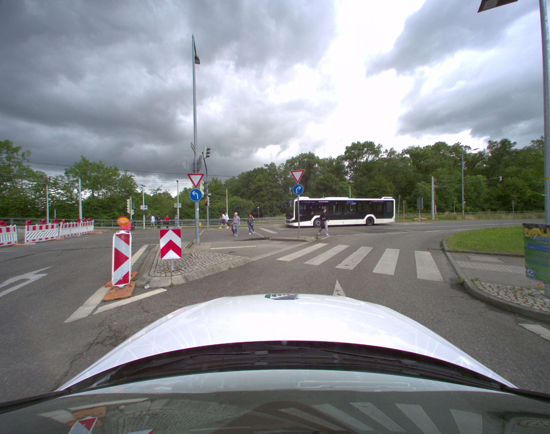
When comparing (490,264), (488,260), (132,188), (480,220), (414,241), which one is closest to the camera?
(490,264)

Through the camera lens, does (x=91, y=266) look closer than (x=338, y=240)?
Yes

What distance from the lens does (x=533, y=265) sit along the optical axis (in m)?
3.58

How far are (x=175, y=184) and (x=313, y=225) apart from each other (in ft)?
49.7

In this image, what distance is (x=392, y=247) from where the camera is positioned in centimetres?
889

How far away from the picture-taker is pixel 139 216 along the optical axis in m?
33.6

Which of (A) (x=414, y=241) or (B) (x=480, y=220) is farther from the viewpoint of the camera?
(B) (x=480, y=220)

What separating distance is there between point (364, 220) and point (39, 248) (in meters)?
23.7

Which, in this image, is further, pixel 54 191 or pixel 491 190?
pixel 491 190

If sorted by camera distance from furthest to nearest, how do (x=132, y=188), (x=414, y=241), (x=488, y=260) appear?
(x=132, y=188)
(x=414, y=241)
(x=488, y=260)

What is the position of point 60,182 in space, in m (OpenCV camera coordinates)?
(-35.19, -5.25, 33.12)

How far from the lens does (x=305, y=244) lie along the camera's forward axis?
9828 mm

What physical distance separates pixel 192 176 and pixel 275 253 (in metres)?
5.68

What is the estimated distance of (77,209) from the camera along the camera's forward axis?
30922 millimetres

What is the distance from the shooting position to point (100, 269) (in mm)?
5862

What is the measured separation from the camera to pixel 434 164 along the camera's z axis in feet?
199

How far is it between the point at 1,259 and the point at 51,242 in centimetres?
586

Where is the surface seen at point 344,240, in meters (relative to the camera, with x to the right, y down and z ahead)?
(3.55, 1.30, 11.06)

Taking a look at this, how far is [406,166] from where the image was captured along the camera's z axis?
192 feet

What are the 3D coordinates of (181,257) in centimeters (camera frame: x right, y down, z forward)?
(-252, 107, 532)

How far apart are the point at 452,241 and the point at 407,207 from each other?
52.1 m

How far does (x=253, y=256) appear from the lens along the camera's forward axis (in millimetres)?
7358

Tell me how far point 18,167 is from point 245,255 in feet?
147
